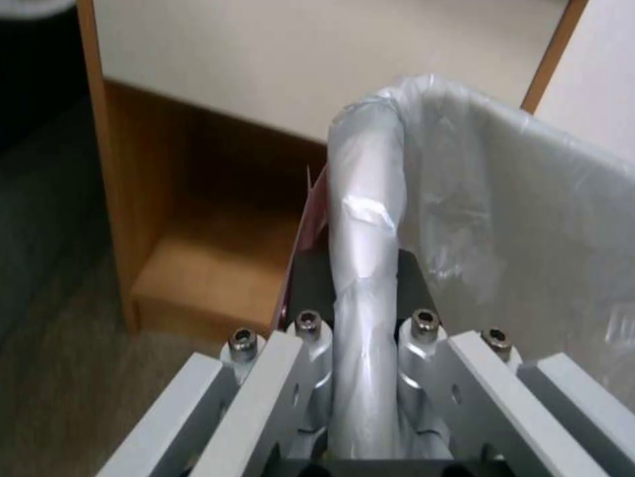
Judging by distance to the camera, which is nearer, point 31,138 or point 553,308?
point 553,308

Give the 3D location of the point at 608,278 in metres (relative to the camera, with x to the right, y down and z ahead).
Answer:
(0.144, 0.015, 0.160)

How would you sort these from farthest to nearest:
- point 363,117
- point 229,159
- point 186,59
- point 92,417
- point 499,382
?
1. point 229,159
2. point 92,417
3. point 186,59
4. point 363,117
5. point 499,382

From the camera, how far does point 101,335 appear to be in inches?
17.86

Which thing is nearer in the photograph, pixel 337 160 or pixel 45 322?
pixel 337 160

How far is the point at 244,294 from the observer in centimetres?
46.5

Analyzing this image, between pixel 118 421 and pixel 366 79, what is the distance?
16.17 inches

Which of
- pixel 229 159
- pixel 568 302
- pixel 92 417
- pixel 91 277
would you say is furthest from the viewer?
pixel 229 159

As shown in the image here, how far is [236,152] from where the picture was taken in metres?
0.636

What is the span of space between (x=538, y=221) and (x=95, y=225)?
62.5cm

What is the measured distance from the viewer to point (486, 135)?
0.433 ft

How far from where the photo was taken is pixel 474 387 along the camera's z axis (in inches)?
2.93

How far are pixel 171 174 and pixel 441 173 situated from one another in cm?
44.2

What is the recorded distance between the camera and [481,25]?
25.5 cm

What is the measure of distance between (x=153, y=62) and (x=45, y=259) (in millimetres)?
341

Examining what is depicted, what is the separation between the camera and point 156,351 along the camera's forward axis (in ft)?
1.500

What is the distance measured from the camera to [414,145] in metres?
0.130

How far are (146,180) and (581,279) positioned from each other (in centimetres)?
43.5

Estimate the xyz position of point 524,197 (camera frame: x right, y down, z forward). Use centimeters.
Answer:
(9.4, -1.4, 14.8)

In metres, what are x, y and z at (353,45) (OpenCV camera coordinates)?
(0.029, -0.118, 0.267)

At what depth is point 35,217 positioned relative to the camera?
43.5 centimetres

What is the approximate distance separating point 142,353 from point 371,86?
0.401 m
